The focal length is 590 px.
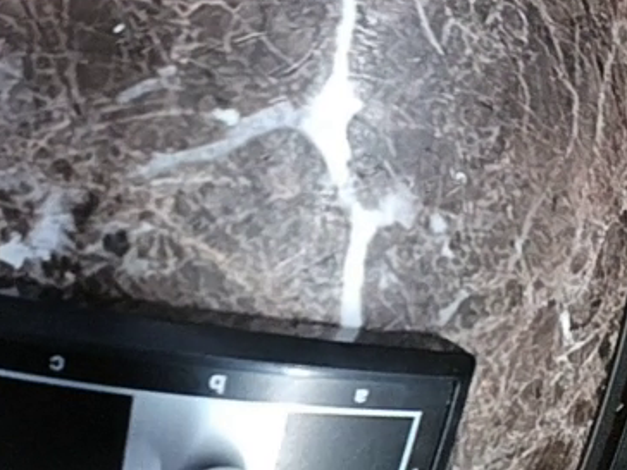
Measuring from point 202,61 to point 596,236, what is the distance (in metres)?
0.12

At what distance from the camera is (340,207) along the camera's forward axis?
0.14 m

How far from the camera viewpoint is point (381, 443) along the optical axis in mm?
128

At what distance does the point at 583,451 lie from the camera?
0.17 metres

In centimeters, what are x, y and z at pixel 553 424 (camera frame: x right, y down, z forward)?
(7.6, 5.8, 16.8)

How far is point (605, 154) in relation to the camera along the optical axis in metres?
0.16

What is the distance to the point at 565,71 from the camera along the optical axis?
155mm

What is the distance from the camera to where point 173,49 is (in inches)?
4.69

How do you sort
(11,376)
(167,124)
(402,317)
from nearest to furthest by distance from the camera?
(11,376) → (167,124) → (402,317)

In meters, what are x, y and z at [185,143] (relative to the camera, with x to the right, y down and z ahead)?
(-0.027, -0.019, 0.122)

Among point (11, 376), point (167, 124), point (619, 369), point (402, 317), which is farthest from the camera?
point (619, 369)

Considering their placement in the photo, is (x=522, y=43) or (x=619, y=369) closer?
(x=522, y=43)

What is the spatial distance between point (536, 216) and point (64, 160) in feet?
0.40

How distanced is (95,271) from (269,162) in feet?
0.15

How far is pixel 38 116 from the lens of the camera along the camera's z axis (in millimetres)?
111

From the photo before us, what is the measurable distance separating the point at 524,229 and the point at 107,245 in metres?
0.11

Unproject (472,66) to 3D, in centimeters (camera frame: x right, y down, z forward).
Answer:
(4.2, -4.2, 14.4)

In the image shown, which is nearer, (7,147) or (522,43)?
(7,147)

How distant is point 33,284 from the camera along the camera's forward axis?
0.12 metres

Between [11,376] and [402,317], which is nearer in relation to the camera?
[11,376]

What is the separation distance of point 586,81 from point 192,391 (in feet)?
0.45

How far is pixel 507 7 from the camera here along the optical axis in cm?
14.6

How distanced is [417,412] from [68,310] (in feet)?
0.26
